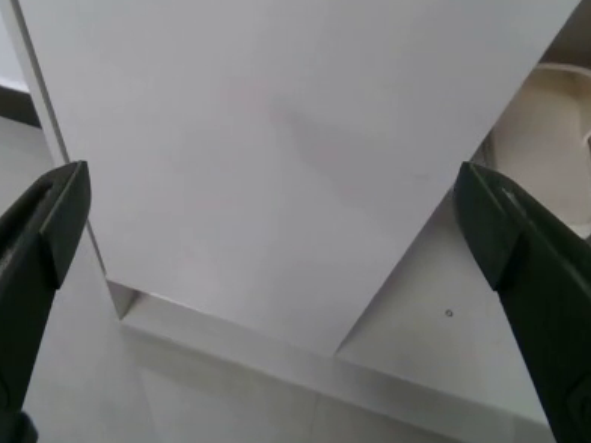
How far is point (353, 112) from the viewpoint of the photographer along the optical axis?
0.876 feet

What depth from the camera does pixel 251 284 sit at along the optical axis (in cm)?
44.9

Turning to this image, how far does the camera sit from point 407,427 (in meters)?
0.662

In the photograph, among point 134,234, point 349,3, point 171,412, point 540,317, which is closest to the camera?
point 540,317

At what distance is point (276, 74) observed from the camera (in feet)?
0.850

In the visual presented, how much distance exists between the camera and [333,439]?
639mm

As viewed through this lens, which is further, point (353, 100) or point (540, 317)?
point (353, 100)

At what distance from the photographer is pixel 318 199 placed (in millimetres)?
328

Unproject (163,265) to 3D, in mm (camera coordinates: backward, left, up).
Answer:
(-470, 129, -43)

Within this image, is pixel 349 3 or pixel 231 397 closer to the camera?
pixel 349 3

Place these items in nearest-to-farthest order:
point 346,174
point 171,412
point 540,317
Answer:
1. point 540,317
2. point 346,174
3. point 171,412

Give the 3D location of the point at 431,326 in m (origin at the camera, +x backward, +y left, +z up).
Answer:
(-0.567, -0.148, -0.115)

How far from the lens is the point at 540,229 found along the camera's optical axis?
4.26 inches

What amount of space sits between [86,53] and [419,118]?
19.4 centimetres

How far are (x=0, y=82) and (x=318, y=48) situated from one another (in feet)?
2.312

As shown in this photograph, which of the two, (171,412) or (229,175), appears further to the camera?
(171,412)

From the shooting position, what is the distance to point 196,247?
42.4 cm

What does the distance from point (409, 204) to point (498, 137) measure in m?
0.150

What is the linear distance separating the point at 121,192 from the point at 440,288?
1.249 ft

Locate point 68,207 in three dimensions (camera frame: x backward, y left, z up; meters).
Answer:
(-0.114, 0.055, 0.003)

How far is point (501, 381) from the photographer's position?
1.790 feet

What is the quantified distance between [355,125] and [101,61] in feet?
0.503

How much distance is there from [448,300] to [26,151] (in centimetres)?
68.1
